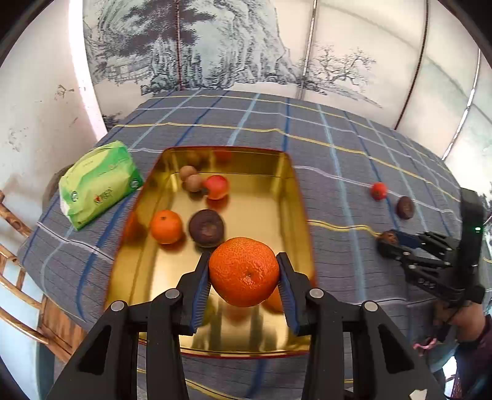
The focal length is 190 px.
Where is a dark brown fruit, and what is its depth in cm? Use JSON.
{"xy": [206, 228], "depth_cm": 19.3}
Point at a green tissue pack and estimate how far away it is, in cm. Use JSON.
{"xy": [98, 185], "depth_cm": 19.7}
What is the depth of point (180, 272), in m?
0.186
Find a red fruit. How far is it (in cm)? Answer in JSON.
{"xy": [217, 186], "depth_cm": 23.1}
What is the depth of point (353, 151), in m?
0.365
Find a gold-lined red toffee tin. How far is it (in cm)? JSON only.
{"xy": [277, 209], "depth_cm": 24.7}
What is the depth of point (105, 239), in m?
0.180
